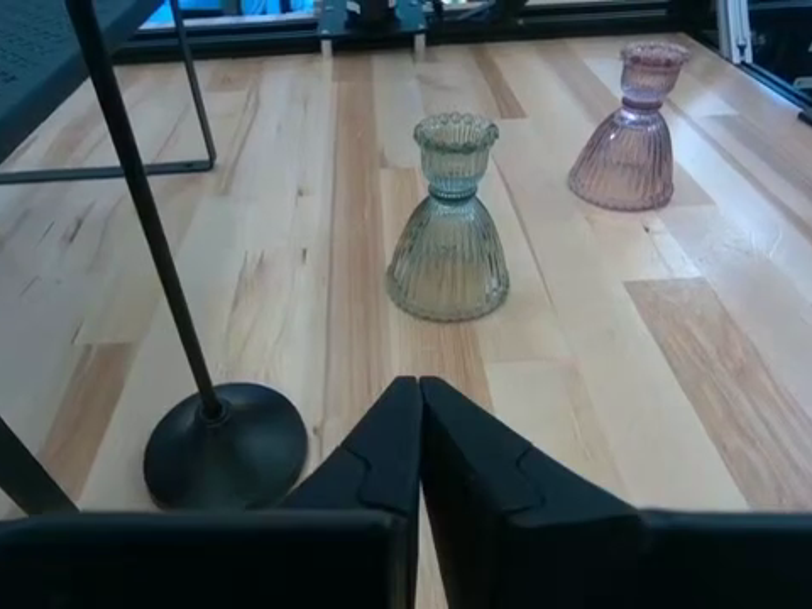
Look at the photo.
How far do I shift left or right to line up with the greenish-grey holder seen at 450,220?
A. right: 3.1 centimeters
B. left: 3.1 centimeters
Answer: A.
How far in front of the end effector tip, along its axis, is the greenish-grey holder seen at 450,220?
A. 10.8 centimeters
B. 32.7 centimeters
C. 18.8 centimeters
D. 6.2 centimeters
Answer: C.
